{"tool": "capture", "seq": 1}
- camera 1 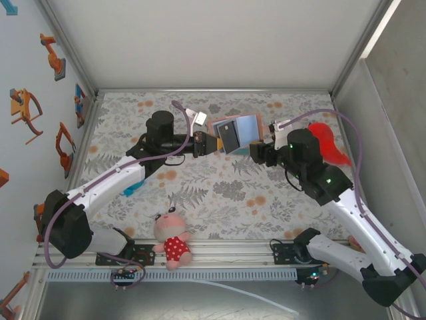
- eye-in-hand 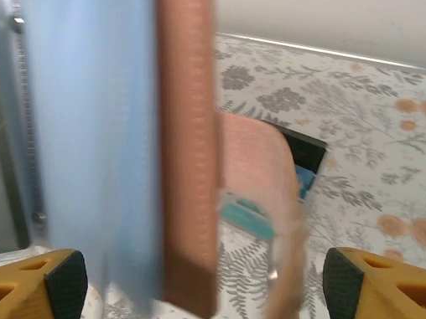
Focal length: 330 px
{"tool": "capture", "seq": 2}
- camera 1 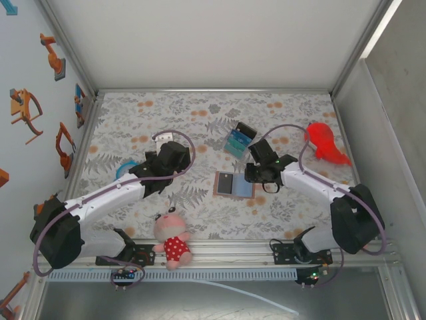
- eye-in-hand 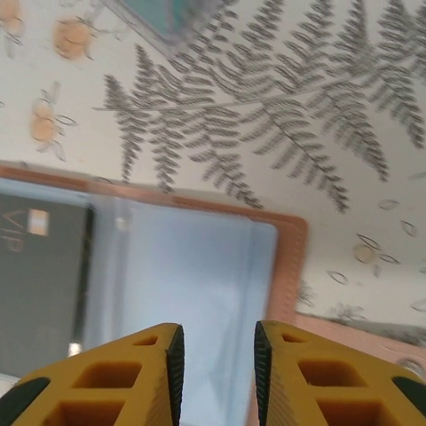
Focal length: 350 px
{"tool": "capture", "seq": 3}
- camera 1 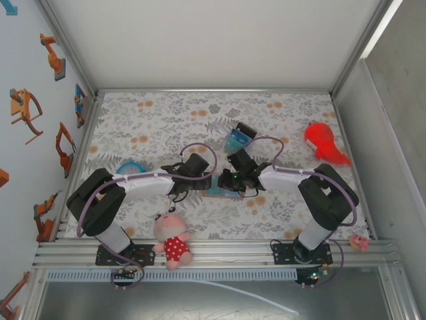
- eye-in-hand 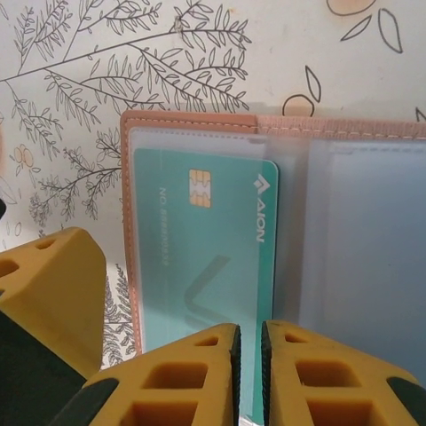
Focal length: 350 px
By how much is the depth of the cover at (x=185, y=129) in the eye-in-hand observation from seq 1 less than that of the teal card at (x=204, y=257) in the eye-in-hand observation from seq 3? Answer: 3.2 centimeters
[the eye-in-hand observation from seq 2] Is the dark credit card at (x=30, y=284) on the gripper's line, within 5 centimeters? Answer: no
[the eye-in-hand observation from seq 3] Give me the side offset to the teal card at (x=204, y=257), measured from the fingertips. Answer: 1.5 centimeters left
